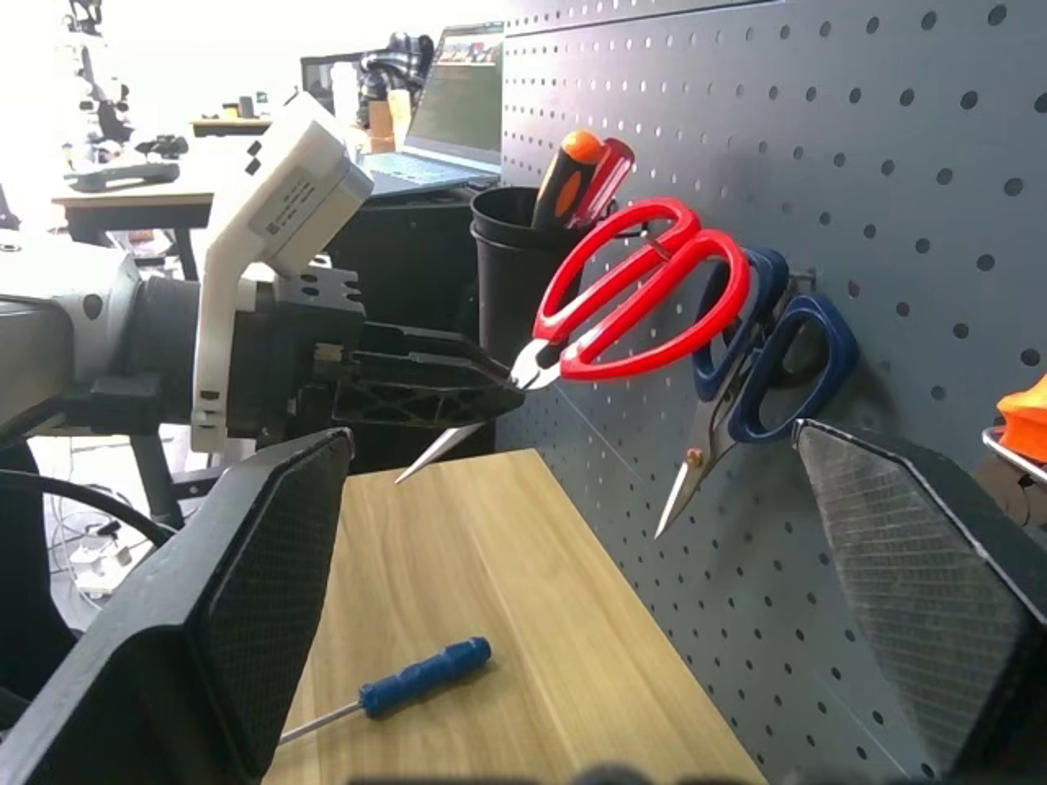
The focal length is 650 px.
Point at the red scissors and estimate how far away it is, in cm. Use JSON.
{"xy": [671, 254], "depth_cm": 24.4}
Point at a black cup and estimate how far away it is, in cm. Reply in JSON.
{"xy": [517, 257], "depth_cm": 37.7}
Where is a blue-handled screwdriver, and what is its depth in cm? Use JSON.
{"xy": [463, 658], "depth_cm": 39.5}
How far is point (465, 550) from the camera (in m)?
0.511
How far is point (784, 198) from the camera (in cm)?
27.9
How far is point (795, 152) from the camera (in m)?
0.269
